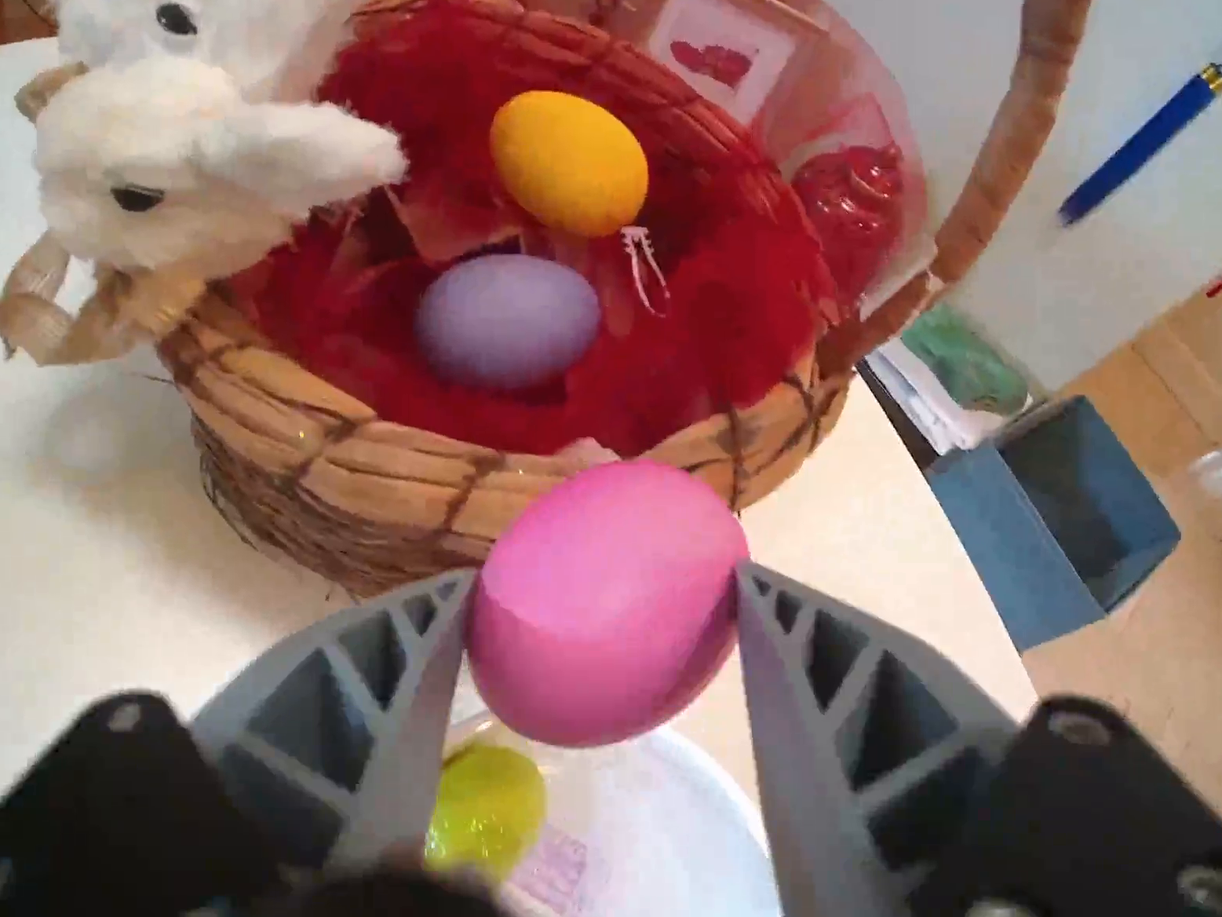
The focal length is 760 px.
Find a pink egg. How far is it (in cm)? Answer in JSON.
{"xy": [603, 600], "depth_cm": 11.5}
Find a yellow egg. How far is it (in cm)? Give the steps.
Location: (568, 162)
Edge pixels: (492, 125), (643, 200)
Size in the image = √((643 - 492)² + (200 - 125)²) = 169 px
Actual size ≈ 5.2 cm
Distance = focal length × actual size / size in the image = 760 × 5.2 / 169 = 23.4 cm
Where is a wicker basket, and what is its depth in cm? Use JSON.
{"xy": [373, 502], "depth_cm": 17.1}
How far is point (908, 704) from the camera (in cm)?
9.2
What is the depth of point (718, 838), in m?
0.229
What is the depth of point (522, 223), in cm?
24.2
